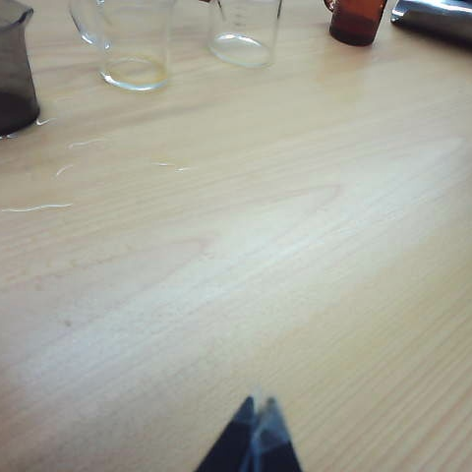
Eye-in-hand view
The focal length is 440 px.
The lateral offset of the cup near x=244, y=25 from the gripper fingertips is 47 mm left.
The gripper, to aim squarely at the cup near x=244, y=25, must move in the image up.
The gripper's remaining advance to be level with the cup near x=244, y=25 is 390 mm.
